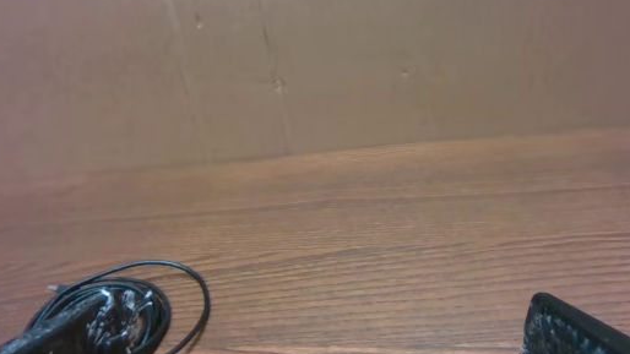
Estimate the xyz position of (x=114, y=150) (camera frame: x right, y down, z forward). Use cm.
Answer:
(-35.1, -4.8, 71.2)

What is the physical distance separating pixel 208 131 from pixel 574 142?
1.808 feet

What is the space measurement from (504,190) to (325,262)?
0.229 meters

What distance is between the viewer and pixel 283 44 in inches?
22.92

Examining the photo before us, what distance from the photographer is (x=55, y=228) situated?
1.863ft

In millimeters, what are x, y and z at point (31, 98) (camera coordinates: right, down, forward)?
(-483, -134, 692)

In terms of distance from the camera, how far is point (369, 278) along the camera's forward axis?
14.45 inches

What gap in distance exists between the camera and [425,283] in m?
0.349

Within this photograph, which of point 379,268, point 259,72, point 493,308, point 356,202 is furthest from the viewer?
point 259,72

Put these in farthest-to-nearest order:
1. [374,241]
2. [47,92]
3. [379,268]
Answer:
[47,92] > [374,241] > [379,268]

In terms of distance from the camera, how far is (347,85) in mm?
594

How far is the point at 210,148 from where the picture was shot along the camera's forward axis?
0.680m

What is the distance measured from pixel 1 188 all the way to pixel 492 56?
87.3 centimetres

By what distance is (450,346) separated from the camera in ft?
0.948

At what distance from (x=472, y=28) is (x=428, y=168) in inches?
7.95

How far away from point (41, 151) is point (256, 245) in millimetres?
536

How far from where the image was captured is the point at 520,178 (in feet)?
1.552

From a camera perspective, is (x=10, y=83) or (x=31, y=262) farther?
(x=10, y=83)

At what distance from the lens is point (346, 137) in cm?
63.3

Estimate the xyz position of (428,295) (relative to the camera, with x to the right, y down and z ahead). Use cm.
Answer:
(9.7, 10.1, 33.6)

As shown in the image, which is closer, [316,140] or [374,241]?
[374,241]

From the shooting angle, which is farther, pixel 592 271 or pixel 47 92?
pixel 47 92

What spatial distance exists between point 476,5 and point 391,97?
168mm
